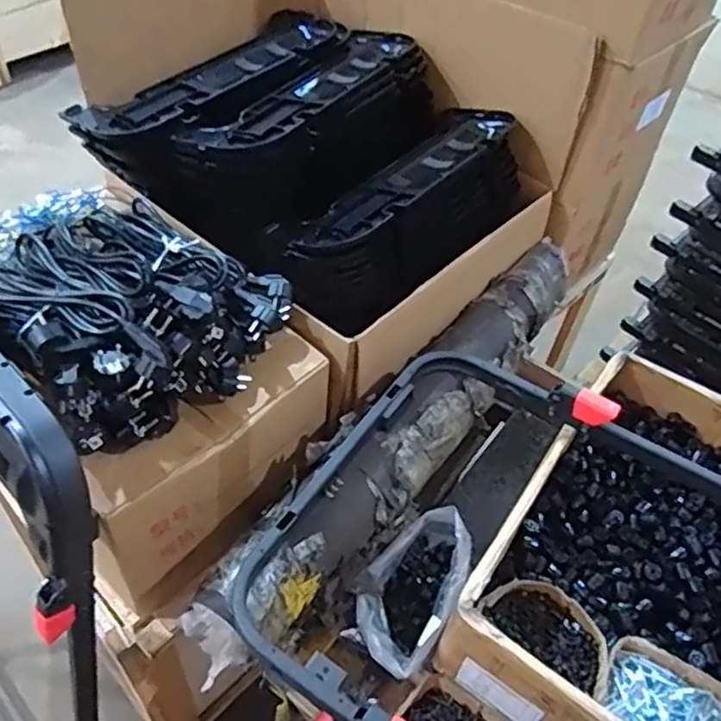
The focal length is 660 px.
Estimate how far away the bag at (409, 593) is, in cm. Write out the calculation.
Edge pixels: (354, 640), (467, 528)
Actual span ≈ 21.0 cm
Span in the image = sqrt((467 - 354)^2 + (640 - 528)^2) = 159 px
Distance from the camera = focal length * actual span / span in the image = 660 * 21.0 / 159 = 87.2 cm
